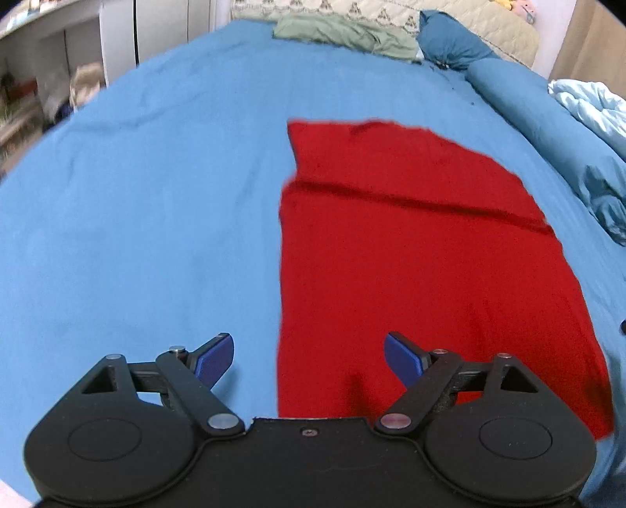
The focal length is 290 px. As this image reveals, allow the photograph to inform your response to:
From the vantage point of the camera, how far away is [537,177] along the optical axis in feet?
1.718

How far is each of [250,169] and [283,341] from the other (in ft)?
0.738

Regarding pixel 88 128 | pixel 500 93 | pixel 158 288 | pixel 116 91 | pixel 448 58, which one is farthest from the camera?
pixel 448 58

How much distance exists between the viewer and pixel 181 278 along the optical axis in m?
0.237

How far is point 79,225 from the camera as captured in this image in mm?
250

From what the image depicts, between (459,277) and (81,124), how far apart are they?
65.9 cm

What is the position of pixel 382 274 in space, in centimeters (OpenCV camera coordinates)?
(6.8, 0.3, 27.3)

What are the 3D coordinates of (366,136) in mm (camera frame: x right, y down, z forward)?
(92, -224, 440)

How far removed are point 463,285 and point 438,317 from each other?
0.056 meters

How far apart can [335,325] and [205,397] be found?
0.171 metres

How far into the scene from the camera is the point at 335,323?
235 mm

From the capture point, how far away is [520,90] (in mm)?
691

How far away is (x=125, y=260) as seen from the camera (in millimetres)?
237

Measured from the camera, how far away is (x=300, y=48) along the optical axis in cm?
86.8

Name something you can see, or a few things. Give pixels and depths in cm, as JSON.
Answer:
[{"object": "green pillow", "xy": [344, 32], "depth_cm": 97.0}, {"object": "dark blue cushion", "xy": [450, 46], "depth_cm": 108.4}, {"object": "blue bed sheet", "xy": [157, 215], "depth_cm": 27.5}, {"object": "red knitted garment", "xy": [410, 254], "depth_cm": 29.5}]

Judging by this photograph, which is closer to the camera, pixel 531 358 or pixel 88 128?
pixel 531 358

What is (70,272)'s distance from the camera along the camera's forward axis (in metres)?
0.215

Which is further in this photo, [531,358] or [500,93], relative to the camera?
[500,93]
